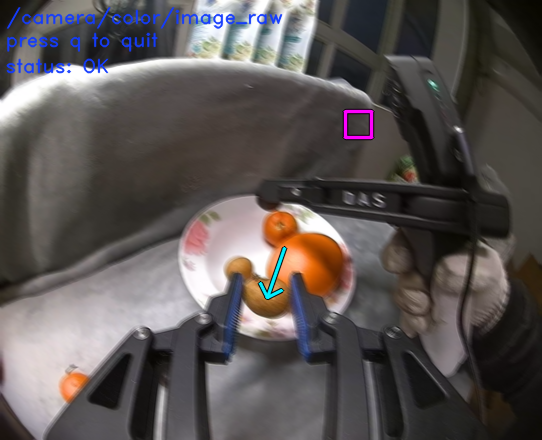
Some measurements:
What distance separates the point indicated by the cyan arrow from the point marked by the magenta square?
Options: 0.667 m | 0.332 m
0.332 m
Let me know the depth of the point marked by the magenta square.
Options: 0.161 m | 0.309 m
0.309 m
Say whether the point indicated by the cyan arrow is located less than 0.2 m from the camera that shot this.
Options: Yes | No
Yes
